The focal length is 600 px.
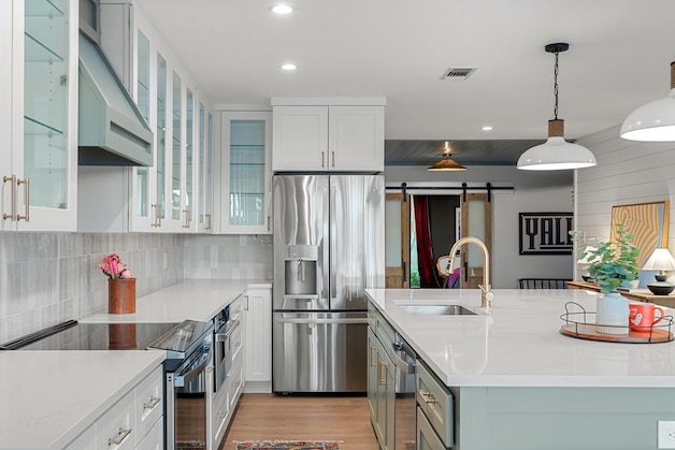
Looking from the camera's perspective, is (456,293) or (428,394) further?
(456,293)

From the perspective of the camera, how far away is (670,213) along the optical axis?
5.30 metres

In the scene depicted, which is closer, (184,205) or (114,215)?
(114,215)

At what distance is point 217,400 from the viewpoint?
11.1ft

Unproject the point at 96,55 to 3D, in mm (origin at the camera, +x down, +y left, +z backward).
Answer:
(-749, 1064, -2664)

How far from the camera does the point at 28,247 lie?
2.44 meters

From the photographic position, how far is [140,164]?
2.66 metres

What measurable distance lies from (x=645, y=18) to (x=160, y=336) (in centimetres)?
284

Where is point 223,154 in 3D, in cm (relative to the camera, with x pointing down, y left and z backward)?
(-60, 97, -513)

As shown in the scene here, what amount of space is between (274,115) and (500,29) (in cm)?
220

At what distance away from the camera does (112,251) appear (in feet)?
11.5

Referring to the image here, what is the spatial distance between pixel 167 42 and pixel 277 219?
1.81 metres

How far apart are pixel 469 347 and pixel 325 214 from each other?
9.46 feet

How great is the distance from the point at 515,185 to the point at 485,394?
855 centimetres

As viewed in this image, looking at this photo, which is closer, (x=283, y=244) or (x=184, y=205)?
(x=184, y=205)

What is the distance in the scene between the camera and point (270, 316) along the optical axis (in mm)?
4963

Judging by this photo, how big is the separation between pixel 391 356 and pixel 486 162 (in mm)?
7448

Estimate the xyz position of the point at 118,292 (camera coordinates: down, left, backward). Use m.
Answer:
(0.35, 1.12, -3.09)

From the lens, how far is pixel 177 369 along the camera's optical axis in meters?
2.24

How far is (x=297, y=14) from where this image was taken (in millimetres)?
3044

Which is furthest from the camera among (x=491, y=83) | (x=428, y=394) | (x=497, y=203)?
(x=497, y=203)

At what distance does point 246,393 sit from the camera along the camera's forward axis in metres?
5.05

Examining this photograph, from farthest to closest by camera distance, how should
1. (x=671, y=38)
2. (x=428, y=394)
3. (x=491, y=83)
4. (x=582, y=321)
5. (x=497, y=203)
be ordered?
1. (x=497, y=203)
2. (x=491, y=83)
3. (x=671, y=38)
4. (x=582, y=321)
5. (x=428, y=394)
